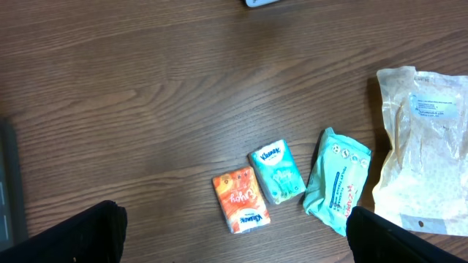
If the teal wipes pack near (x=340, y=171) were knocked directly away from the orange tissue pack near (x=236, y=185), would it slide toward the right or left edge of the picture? right
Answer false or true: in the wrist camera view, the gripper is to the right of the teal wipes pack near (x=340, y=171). false
